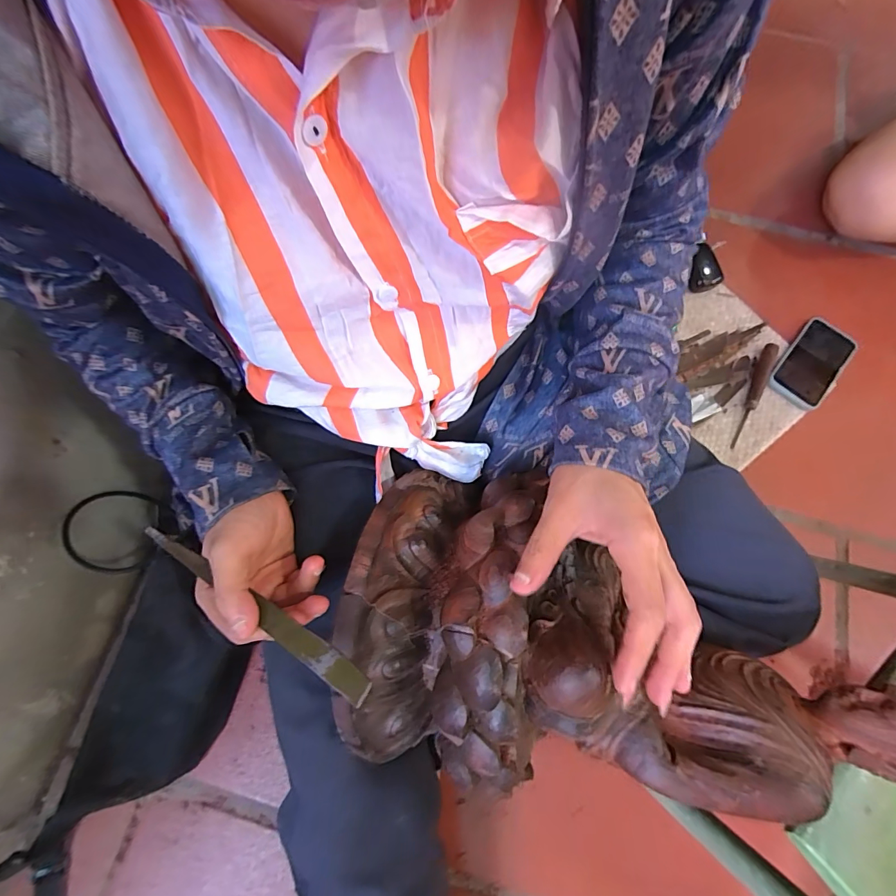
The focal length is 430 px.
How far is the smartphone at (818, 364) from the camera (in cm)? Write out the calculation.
Edge pixels: (835, 327), (786, 400)
Actual size across the view ≈ 13.3 cm
Size in the image = √((835 - 786)² + (400 - 327)²) = 88 px
Distance = focal length · actual size / size in the image = 430 · 13.3 / 88 = 65.0 cm
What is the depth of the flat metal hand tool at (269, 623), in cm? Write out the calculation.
Edge pixels: (150, 527), (362, 703)
Actual size across the view ≈ 17.6 cm
Size in the image = √((362 - 150)² + (703 - 527)²) = 276 px
Distance = focal length · actual size / size in the image = 430 · 17.6 / 276 = 27.4 cm
